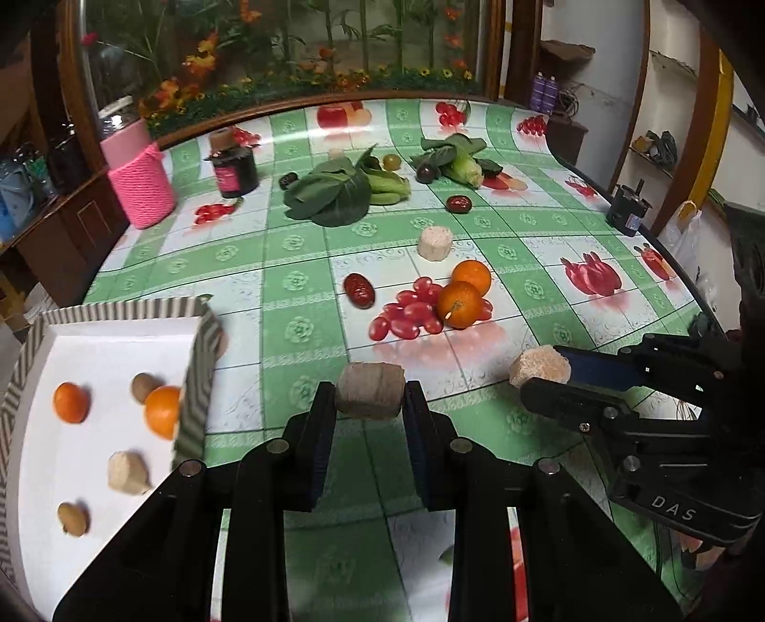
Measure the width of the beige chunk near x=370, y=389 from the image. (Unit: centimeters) 2.5 cm.
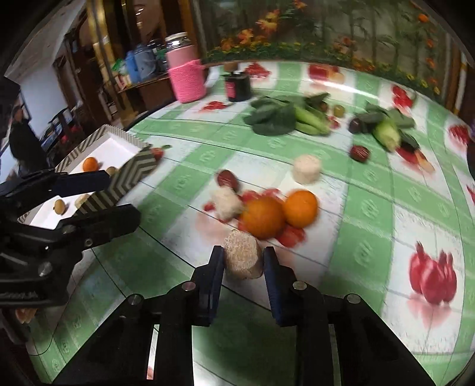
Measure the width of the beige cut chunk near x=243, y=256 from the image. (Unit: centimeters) 2.3 cm.
